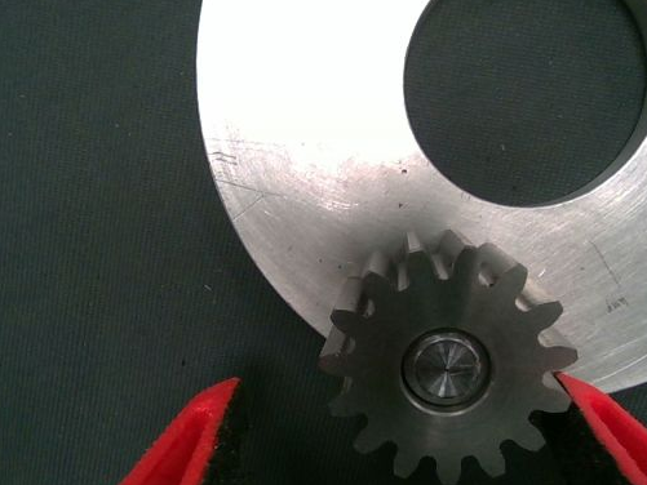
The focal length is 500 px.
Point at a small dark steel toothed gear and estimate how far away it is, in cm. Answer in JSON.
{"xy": [447, 368], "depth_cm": 8.1}
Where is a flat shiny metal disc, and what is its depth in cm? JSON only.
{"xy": [320, 160], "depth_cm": 10.7}
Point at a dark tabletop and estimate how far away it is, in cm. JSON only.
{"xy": [65, 213], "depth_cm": 12.0}
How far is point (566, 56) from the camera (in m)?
0.103
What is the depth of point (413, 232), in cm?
10.8
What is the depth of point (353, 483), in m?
0.124
